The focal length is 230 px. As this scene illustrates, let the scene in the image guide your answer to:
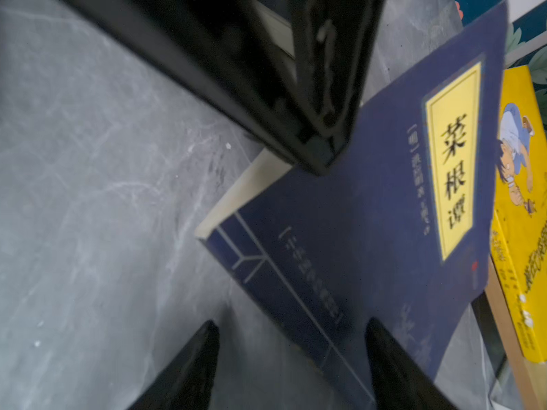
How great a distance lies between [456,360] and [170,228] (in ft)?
0.81

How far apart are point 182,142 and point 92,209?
0.149 feet

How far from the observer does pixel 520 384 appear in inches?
7.04

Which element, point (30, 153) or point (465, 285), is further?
point (465, 285)

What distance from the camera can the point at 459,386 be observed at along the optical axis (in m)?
0.19

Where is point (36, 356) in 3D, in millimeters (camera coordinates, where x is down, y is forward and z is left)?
(48, 87, 81)

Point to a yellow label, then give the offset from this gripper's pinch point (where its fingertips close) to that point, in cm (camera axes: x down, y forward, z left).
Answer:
(455, 164), offset (-6.8, 2.1, -9.2)

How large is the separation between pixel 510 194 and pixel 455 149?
4.63 inches

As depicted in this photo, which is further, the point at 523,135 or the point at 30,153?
the point at 523,135

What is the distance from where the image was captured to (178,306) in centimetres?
10.7

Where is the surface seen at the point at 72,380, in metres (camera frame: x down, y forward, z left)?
(0.058, 0.090, 0.071)

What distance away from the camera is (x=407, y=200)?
0.360 ft

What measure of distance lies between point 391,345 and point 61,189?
0.13 metres

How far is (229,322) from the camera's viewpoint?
115 mm

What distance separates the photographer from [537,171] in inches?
8.02

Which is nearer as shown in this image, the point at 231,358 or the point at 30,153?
the point at 30,153

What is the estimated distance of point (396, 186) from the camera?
0.10 meters

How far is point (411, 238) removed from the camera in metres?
0.12
